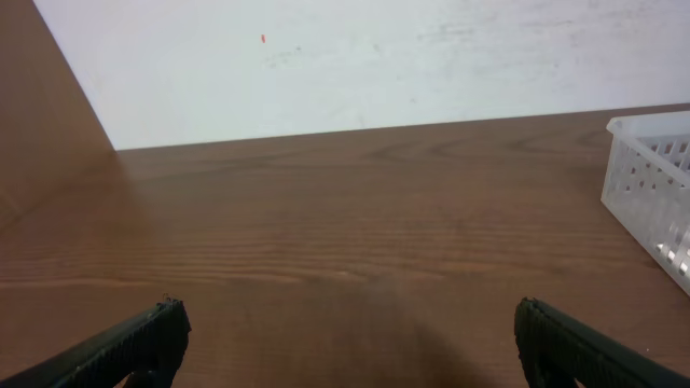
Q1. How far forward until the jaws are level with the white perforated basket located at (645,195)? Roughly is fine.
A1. Roughly 20 centimetres.

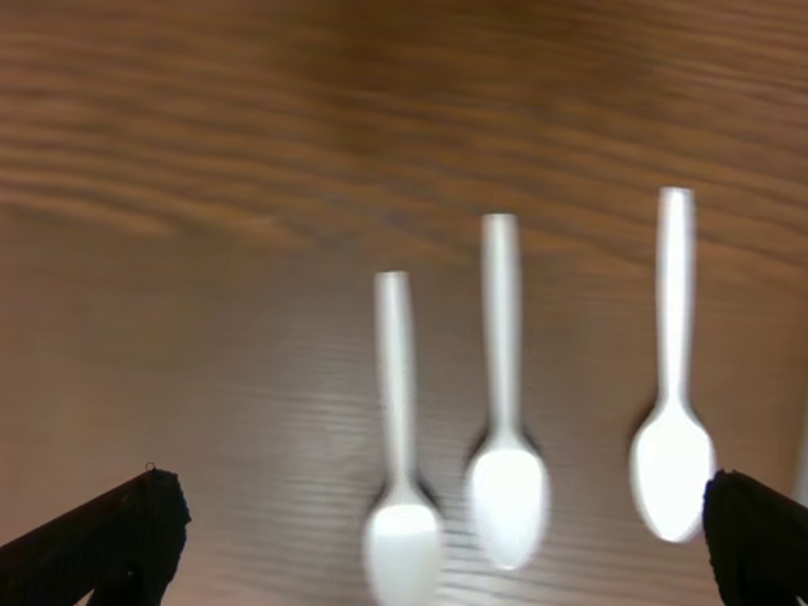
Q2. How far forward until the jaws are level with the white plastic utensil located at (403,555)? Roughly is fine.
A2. Roughly 12 centimetres.

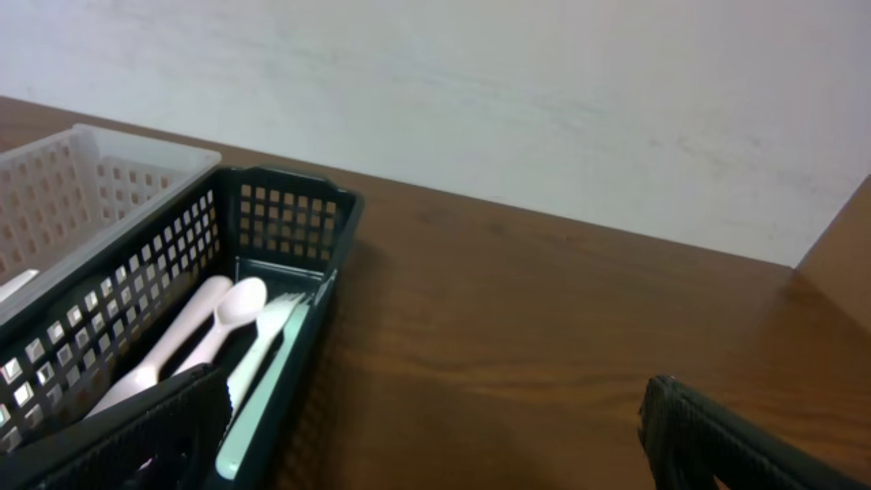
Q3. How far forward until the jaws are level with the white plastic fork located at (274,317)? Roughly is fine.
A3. Roughly 19 centimetres.

